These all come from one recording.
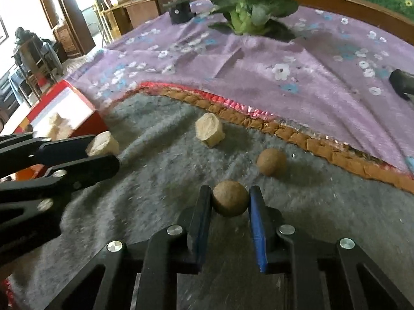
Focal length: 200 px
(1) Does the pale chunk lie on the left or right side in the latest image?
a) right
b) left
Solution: b)
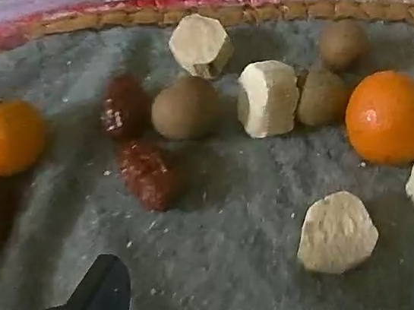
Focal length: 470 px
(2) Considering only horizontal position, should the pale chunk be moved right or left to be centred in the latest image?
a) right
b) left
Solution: b)
